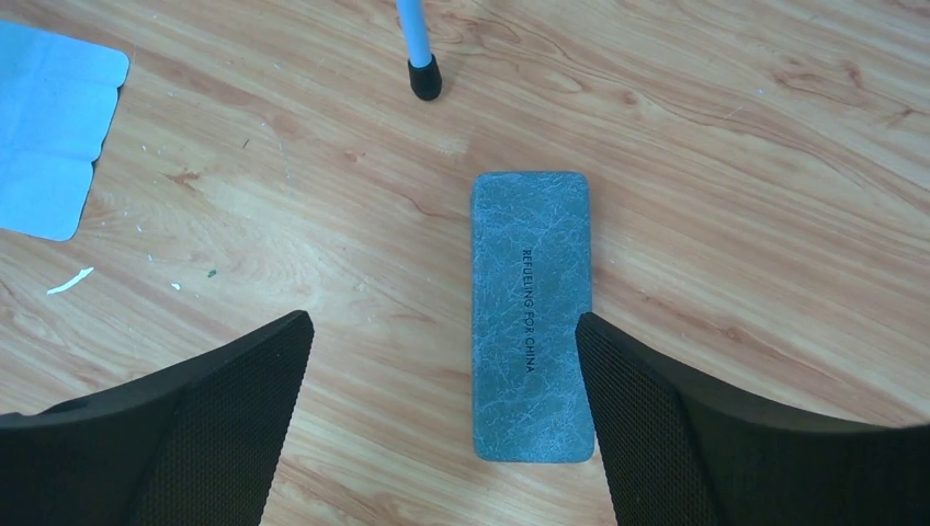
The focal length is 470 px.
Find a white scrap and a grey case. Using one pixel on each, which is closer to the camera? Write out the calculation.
White scrap: at (86, 271), depth ≈ 30.8 cm
Grey case: at (531, 205), depth ≈ 26.3 cm
Comparison: 26.3 < 30.8
Closer: grey case
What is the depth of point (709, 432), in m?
0.071
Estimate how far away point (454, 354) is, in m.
0.292
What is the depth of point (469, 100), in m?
0.305
